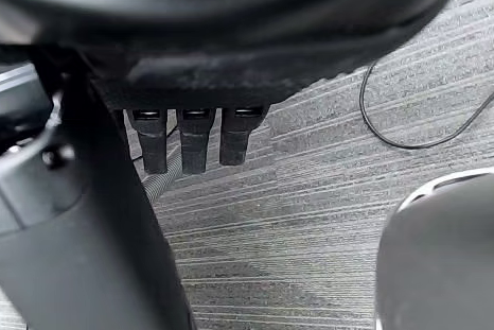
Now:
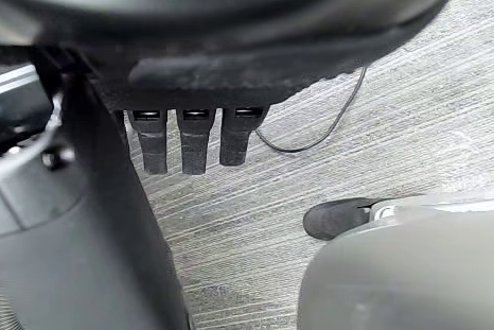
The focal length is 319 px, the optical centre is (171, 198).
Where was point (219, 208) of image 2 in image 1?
[305, 201]
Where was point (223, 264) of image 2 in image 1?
[299, 261]
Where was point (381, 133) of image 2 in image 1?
out of view
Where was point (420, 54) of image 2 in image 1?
out of view
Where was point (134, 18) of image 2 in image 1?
on the gripper
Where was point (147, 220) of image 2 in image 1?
on the gripper
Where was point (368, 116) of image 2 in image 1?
out of view
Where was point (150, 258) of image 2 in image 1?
on the gripper
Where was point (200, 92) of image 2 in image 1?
on the gripper
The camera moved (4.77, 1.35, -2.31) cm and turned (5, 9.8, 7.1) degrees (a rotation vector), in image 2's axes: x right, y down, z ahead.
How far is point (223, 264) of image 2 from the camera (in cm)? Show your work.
Same point in image 1: (299, 261)
Lens distortion: small
With the camera's turn undone = (299, 261) rotated by (-5, -9.8, -7.1) degrees = (249, 274)
Disparity in x = 249 - 223 = 26 px
Pixels from centre = 249 - 171 = 78 px
Depth = (focal length × move right - pixels from centre × move ahead) / disparity = (319 × 4.77 - 78 × (-2.31)) / 26 = (1521.63 - (-180.18)) / 26 = 1701.81 / 26 = 65.5 cm
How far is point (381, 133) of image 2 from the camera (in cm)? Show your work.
Same point in image 1: out of view, so can't triangulate
Estimated depth ≈ 52.1 cm
